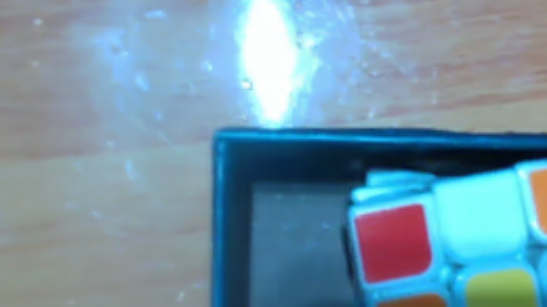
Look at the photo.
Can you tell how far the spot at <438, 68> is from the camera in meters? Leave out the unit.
0.261
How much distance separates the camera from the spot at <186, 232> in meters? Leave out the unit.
0.260
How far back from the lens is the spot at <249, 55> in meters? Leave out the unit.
0.261
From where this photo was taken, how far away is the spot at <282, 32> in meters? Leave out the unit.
0.262
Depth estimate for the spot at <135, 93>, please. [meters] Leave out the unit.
0.261
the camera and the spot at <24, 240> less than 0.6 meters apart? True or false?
True
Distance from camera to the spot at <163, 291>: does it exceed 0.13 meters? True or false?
True
